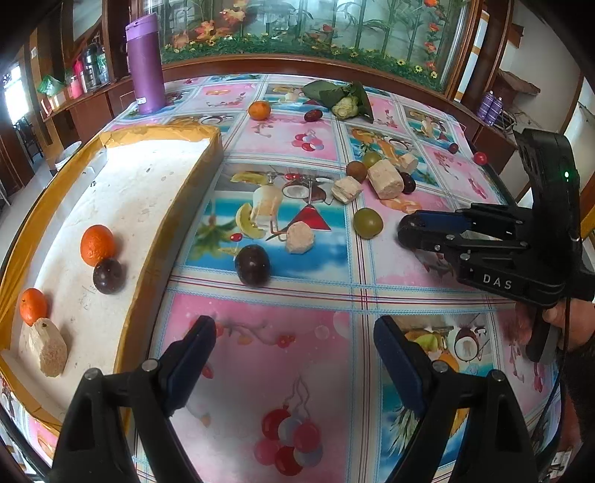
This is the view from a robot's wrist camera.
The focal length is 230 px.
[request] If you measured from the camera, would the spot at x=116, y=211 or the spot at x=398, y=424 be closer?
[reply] the spot at x=398, y=424
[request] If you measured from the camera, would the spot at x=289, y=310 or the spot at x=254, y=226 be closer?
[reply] the spot at x=289, y=310
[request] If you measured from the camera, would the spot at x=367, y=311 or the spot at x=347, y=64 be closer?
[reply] the spot at x=367, y=311
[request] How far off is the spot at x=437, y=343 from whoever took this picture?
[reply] 14.0 cm
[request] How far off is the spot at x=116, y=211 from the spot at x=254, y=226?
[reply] 14.8 cm
